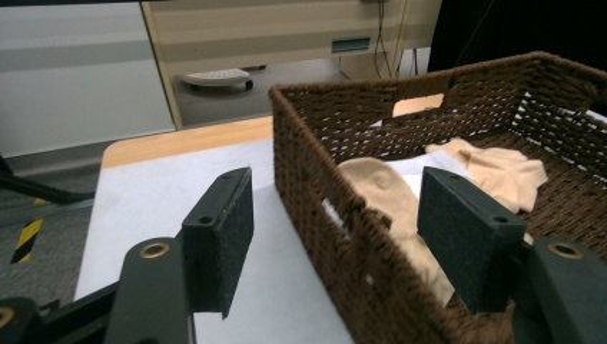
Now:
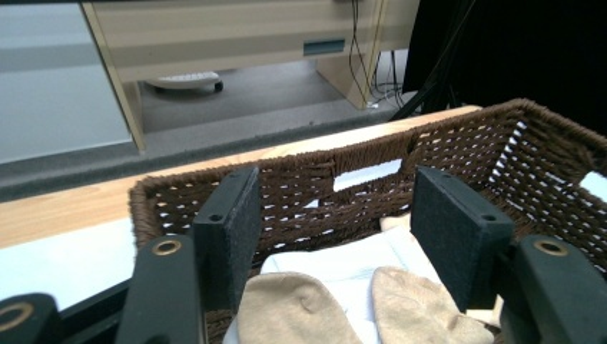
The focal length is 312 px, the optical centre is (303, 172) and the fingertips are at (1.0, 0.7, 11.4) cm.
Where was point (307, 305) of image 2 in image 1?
[381, 183]
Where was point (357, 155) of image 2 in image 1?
[412, 85]
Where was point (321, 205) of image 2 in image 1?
[384, 125]
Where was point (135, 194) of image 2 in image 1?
[275, 92]
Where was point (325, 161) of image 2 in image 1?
[390, 86]
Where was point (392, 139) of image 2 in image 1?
[438, 75]
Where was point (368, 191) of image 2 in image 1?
[418, 118]
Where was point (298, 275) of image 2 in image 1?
[375, 161]
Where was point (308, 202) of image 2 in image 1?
[375, 121]
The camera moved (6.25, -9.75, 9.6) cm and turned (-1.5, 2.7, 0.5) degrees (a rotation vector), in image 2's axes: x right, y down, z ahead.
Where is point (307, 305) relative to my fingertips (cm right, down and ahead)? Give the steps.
In image 1: (381, 183)
Lens distortion: small
Without the rotation = (381, 183) rotated by (1.5, -2.7, -0.5) degrees = (366, 174)
Shift in y = 174 - 305 = -131 px
Pixels from centre = 174 - 172 = 2 px
Depth = (focal length × move down - pixels from centre × move ahead) / shift = (312 × (-9.75) - 2 × 9.6) / (-131) = (-3042 - 19.2) / (-131) = -3061.2 / (-131) = 23.4 cm
Right of the camera = (x - centre x) × depth / focal length = (307 - 303) × 23.4 / 312 = 0.3 cm
Down from the camera = (y - centre y) × depth / focal length = (305 - 172) × 23.4 / 312 = 10.0 cm
Offset = (right, down, depth) - fingertips = (0.3, 10.0, 23.4) - (1.0, 0.7, 11.4) = (-0.7, 9.3, 12.0) cm
Would closing now pinch that exact spot? no
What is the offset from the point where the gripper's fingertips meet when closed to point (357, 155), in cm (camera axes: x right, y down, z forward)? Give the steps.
In image 1: (412, 85)
Lens distortion: small
Without the rotation = (412, 85) rotated by (1.5, -2.7, -0.5) degrees = (396, 77)
Shift in y = 77 - 155 = -78 px
Pixels from centre = 77 - 172 = -95 px
Depth = (focal length × move down - pixels from centre × move ahead) / shift = (312 × (-9.75) - (-95) × 9.6) / (-78) = (-3042 - (-912)) / (-78) = -2130 / (-78) = 27.3 cm
Right of the camera = (x - centre x) × depth / focal length = (357 - 303) × 27.3 / 312 = 4.7 cm
Down from the camera = (y - centre y) × depth / focal length = (155 - 172) × 27.3 / 312 = -1.5 cm
Offset = (right, down, depth) - fingertips = (4.7, -1.5, 27.3) - (1.0, 0.7, 11.4) = (3.7, -2.2, 15.9) cm
Would closing now pinch that exact spot? no
